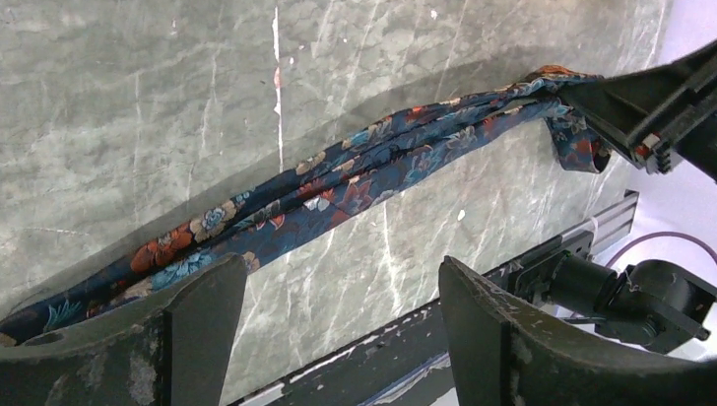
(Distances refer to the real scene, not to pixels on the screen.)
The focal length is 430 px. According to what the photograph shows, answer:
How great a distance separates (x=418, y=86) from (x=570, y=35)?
8.45 inches

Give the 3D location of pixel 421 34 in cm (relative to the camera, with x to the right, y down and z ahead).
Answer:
(4.0, -10.7, 27.3)

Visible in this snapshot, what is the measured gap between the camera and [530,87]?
33.2cm

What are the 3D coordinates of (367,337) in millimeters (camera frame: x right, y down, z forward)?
(7, 102, 320)

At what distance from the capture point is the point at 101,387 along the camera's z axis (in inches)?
2.59

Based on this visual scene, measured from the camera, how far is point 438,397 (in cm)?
41.2

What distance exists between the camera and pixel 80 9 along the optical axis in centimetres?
15.6

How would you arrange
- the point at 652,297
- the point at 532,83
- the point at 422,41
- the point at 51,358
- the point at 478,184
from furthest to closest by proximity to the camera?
the point at 652,297, the point at 478,184, the point at 532,83, the point at 422,41, the point at 51,358

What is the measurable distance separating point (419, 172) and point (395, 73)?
6.6cm

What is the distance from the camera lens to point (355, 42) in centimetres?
24.1

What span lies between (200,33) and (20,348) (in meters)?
0.152

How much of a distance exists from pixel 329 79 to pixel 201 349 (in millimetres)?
168

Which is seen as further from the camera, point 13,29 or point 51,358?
point 13,29

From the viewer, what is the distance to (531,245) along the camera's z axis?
47.1cm

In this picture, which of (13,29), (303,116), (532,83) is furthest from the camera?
(532,83)

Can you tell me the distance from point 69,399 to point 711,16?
78.4 cm

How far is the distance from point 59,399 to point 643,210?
0.811 meters

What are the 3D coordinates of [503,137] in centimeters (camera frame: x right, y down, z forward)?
(12.7, -5.7, 37.2)

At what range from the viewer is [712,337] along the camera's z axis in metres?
0.404

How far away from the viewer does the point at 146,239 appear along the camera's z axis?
0.193m

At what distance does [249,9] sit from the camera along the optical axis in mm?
197

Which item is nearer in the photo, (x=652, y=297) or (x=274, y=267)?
(x=274, y=267)

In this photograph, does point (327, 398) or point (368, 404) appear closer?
point (327, 398)
